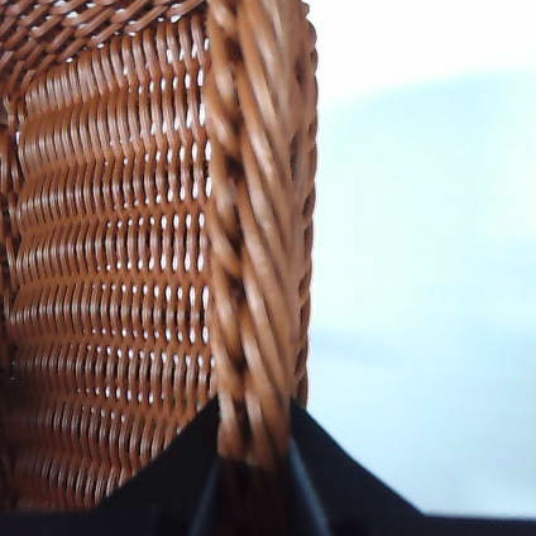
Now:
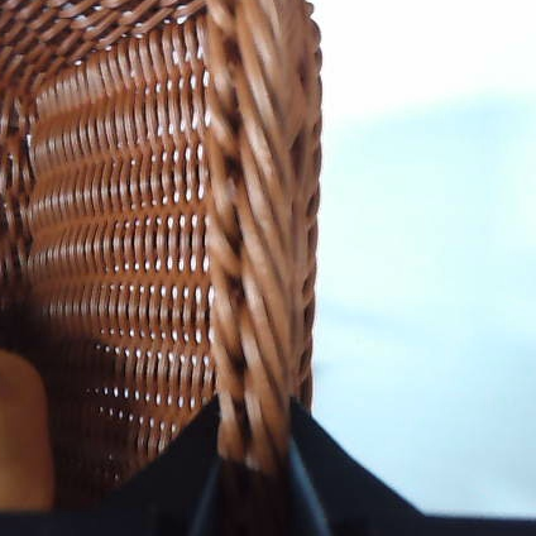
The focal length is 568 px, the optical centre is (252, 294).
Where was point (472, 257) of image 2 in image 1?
[345, 269]
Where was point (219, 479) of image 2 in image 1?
on the gripper
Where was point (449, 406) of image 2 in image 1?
[334, 404]
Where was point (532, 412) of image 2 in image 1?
[401, 401]
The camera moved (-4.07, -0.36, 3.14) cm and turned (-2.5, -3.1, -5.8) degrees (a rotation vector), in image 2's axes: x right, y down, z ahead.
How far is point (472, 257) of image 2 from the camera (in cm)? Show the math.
In image 1: (345, 269)
Lens distortion: small
Corrected for the turn = (345, 269) rotated by (2.5, 3.1, 5.8) degrees = (380, 255)
Parallax in x = 380 - 472 = -92 px
Pixels from centre = 380 - 252 = 128 px
Depth = (focal length * move right - pixels from centre * move ahead) / parallax = (568 * (-4.07) - 128 * 3.14) / (-92) = (-2311.76 - 401.92) / (-92) = -2713.68 / (-92) = 29.5 cm
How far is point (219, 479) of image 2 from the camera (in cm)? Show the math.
In image 1: it moves with the camera, so can't triangulate
Depth: about 9.7 cm
